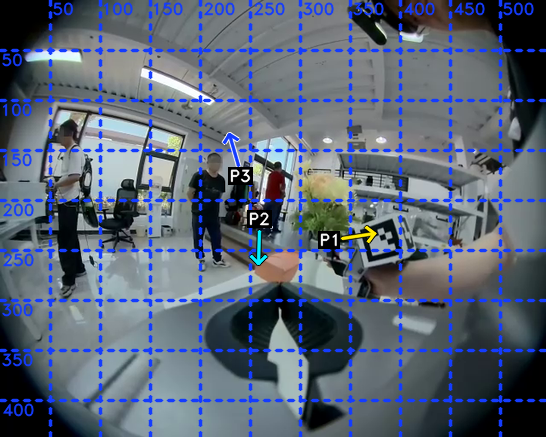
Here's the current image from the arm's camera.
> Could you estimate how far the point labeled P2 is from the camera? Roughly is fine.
0.5 m
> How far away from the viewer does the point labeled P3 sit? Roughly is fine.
3.2 m
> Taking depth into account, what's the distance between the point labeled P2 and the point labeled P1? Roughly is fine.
0.4 m
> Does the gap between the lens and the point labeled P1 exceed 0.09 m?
yes
